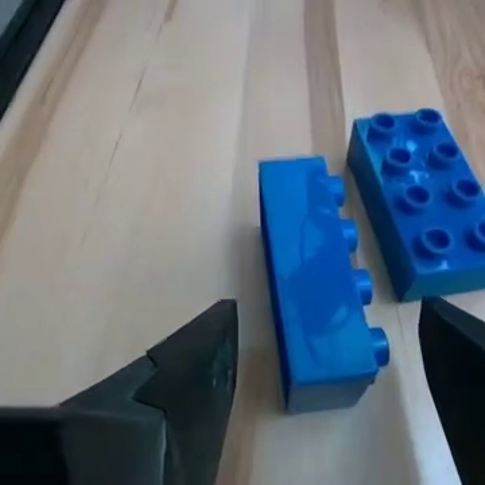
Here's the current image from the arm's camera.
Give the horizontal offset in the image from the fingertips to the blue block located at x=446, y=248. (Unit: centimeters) 3.5 right
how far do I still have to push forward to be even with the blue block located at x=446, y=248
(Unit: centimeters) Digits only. 1.7
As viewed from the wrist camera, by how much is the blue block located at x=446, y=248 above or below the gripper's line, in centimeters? 1.2 up
